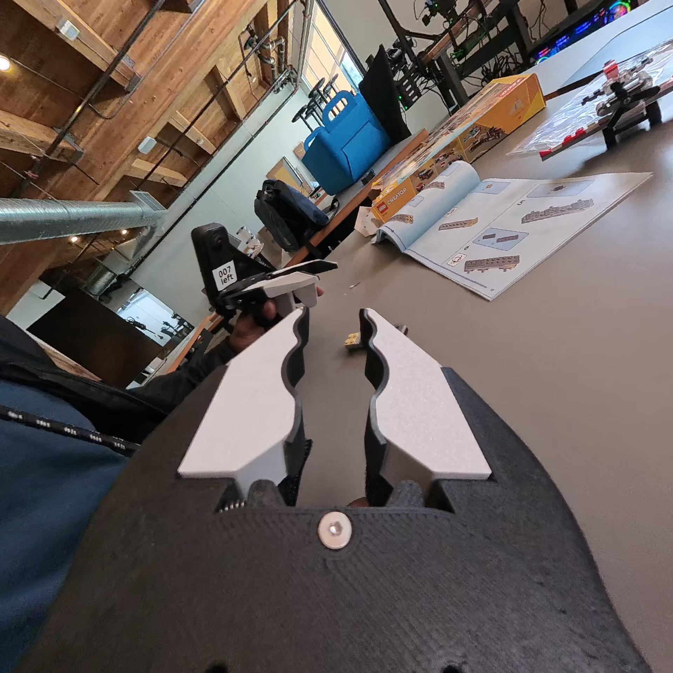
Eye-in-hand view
Can you tell how far the point at (116, 169) is from the camera? Answer in a sentence.
Answer: The estimated depth of the point at (116, 169) from the camera is 3.95 metres.
How far from the camera would you say the point at (645, 296) is? Answer in a sentence.
Answer: The point at (645, 296) lies at roughly 0.14 metres from the camera.
Distance of the open instruction booklet located at (509, 225) from the lens? Answer in a sentence.
Answer: Looking through the camera, the open instruction booklet located at (509, 225) is about 0.26 metres away.
between the point at (135, 332) and the point at (82, 131) which is further from camera
Answer in a sentence.
Answer: Of the point at (135, 332) and the point at (82, 131), the more remote from the camera is the point at (82, 131).
